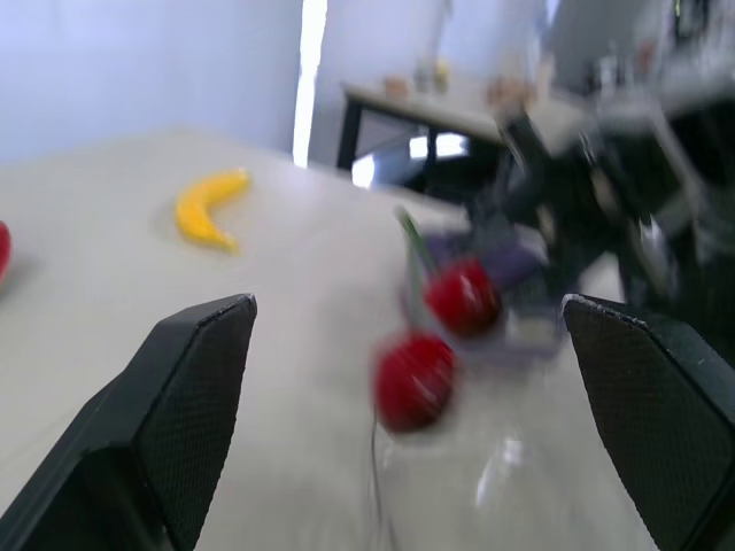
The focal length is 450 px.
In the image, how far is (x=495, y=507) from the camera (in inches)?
11.48

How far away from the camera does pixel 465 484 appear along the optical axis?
0.991 feet

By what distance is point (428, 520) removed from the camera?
10.90 inches

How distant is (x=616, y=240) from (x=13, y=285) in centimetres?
45.6

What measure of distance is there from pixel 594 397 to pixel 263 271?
1.345 ft

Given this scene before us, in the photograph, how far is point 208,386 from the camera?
0.074 meters

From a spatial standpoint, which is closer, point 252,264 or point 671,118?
point 671,118

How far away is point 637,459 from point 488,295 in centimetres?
7.6

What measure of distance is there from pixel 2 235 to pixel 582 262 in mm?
424

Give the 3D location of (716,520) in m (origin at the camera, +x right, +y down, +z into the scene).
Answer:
(0.047, 0.034, 0.061)

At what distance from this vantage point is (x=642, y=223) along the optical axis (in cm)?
16.2

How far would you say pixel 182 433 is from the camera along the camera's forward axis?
6.6 cm

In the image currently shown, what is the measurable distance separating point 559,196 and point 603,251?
0.027 meters

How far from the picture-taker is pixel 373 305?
451 mm

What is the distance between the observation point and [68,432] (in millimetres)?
59

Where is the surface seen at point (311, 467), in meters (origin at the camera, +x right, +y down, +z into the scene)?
(-0.037, 0.124, 0.289)

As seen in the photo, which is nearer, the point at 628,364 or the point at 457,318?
the point at 628,364

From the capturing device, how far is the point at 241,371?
0.091m

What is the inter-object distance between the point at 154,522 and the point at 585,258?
0.531 feet

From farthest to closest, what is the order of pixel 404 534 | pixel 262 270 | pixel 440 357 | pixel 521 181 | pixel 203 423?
1. pixel 262 270
2. pixel 404 534
3. pixel 521 181
4. pixel 440 357
5. pixel 203 423

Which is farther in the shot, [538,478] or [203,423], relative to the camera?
[538,478]

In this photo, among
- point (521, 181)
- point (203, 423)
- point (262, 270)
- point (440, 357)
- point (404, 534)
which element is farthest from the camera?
point (262, 270)

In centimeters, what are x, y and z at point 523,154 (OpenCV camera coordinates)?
(6.2, -4.9, 18.4)
